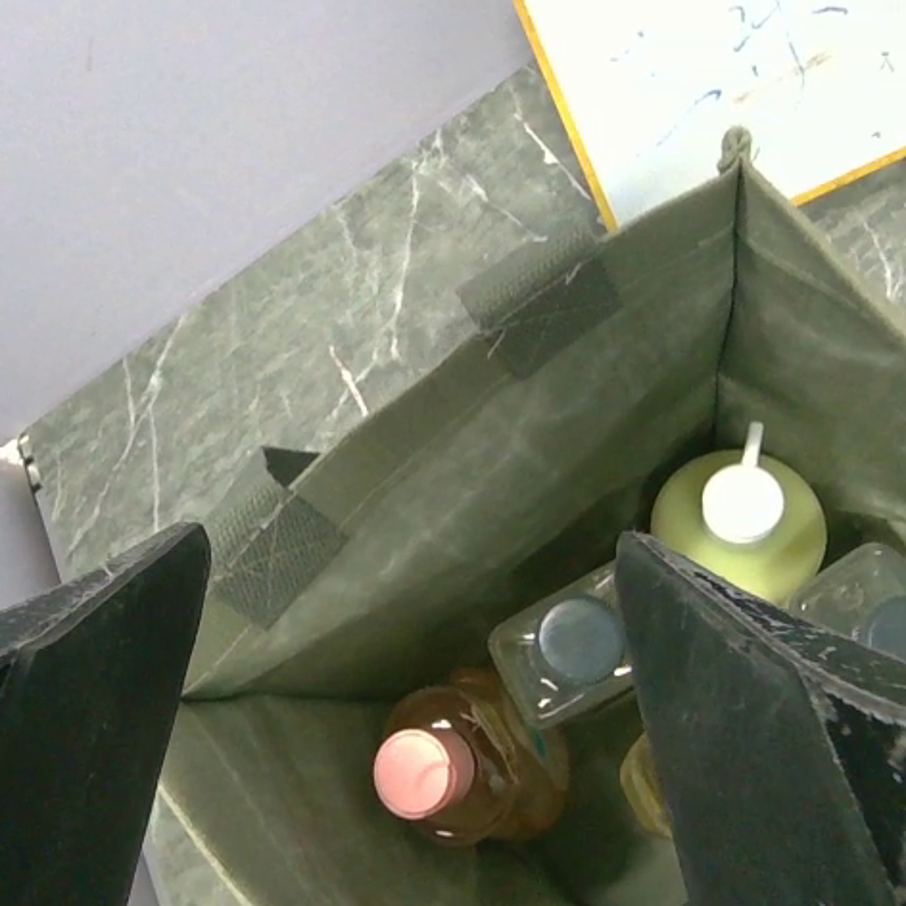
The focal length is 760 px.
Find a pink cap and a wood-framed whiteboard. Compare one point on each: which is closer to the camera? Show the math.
Pink cap: at (425, 766), depth ≈ 27.1 cm
Wood-framed whiteboard: at (837, 75), depth ≈ 45.3 cm
Compare the depths: 27.1 < 45.3
Answer: pink cap
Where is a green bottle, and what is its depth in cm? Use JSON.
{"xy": [736, 511], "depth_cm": 29.7}
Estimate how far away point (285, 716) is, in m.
0.272
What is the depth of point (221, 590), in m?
0.210
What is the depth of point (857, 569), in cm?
28.2
